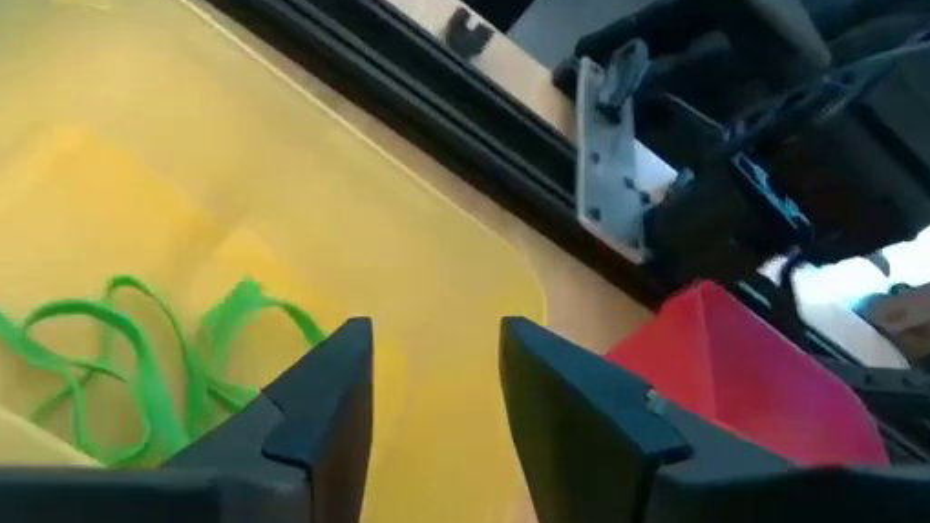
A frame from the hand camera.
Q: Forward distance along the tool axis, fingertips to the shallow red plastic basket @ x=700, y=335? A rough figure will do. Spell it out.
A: twelve centimetres
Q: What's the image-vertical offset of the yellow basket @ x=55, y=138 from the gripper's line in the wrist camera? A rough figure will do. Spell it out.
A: up by two centimetres
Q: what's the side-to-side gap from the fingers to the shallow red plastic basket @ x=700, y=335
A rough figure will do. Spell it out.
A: right by twelve centimetres
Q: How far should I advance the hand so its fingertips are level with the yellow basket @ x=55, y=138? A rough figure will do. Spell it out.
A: eleven centimetres
